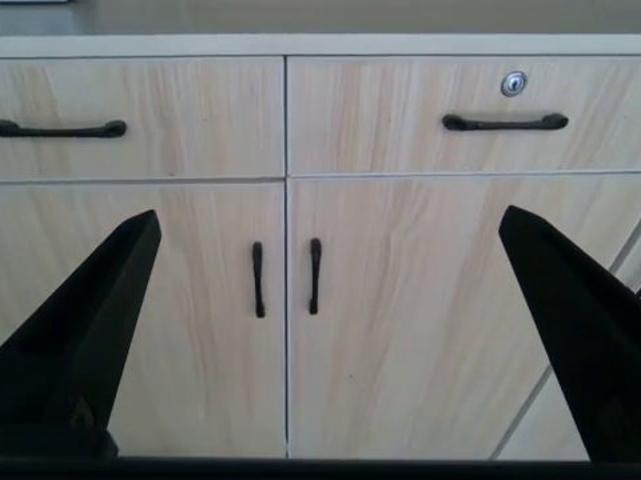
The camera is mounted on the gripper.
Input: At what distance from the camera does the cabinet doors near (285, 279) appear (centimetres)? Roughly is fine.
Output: approximately 61 cm
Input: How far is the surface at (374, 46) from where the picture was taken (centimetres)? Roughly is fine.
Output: approximately 40 cm
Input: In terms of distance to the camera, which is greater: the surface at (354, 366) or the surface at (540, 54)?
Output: the surface at (354, 366)
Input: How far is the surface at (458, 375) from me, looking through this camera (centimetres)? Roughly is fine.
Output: approximately 84 cm
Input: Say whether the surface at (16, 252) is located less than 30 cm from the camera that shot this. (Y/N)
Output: N
